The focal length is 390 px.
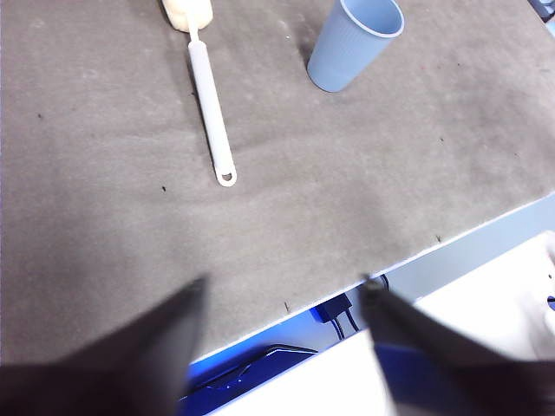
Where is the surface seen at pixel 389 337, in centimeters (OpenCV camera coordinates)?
(2.8, 3.4, 10.4)

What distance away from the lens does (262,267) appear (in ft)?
1.205

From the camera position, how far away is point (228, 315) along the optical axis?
1.108ft

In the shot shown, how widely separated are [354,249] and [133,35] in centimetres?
32.8

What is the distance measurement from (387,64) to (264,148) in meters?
0.270

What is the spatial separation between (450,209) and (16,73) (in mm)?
489

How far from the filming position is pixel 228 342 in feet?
1.079

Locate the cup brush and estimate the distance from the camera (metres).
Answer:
[210,95], 0.405 metres

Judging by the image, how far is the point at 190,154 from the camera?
15.28 inches

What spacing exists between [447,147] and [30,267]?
0.502 metres

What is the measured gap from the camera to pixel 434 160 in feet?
1.726

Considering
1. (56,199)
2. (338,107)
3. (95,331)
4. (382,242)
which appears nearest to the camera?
(95,331)

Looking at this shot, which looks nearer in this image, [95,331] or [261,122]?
[95,331]

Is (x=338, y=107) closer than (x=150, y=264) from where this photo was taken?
No

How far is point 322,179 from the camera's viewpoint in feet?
1.440

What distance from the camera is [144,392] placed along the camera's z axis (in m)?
0.086

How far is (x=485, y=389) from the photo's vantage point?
0.216 ft

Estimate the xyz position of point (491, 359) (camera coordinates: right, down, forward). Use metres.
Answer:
(0.041, 0.030, 0.079)
